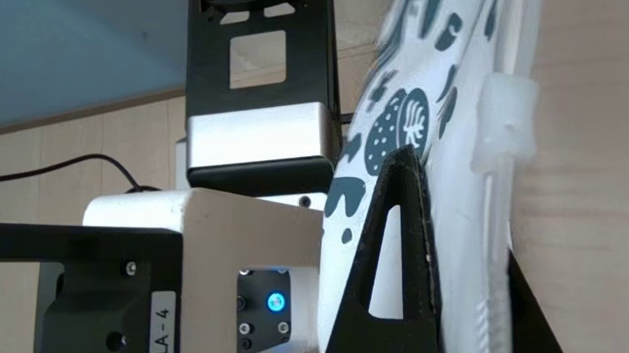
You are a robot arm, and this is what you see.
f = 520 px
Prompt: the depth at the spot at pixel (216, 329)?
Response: Around 26.7 centimetres.

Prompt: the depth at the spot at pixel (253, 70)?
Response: Around 53.9 centimetres.

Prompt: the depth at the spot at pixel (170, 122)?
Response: Around 144.6 centimetres.

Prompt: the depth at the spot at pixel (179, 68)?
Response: Around 129.6 centimetres.

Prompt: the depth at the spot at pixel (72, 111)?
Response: Around 152.8 centimetres.

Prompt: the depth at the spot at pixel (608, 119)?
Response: Around 25.1 centimetres.

